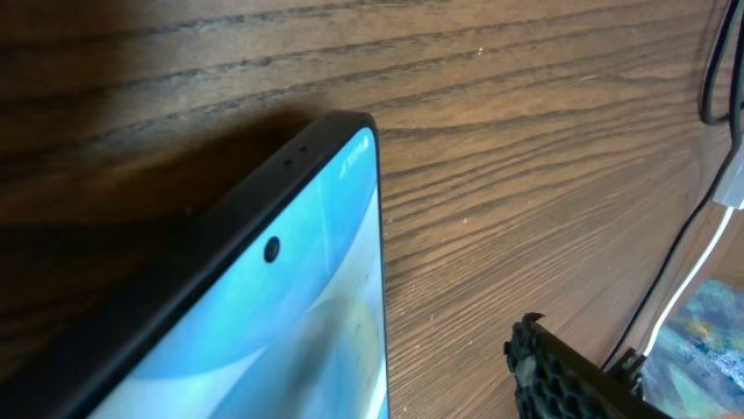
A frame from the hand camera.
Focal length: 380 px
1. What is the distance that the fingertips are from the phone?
~4 cm
